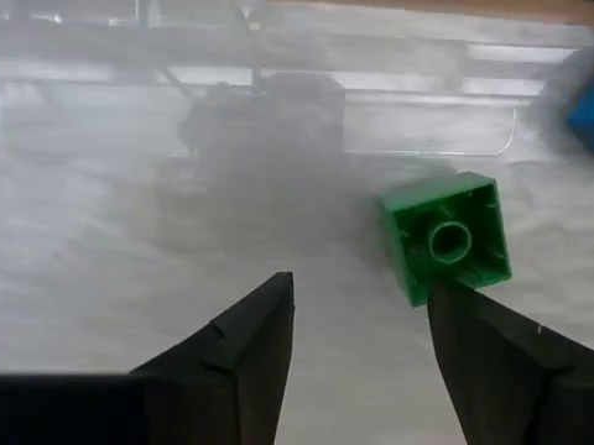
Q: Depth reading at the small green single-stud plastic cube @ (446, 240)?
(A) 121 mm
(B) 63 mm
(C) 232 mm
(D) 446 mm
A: (A) 121 mm
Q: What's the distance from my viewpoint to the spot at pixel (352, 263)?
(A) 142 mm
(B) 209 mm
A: (A) 142 mm
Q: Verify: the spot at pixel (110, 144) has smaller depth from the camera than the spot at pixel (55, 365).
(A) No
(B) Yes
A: (B) Yes
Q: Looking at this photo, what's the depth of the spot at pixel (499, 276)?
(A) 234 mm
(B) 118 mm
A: (B) 118 mm
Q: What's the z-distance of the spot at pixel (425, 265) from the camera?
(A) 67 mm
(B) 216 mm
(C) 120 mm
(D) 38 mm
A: (C) 120 mm
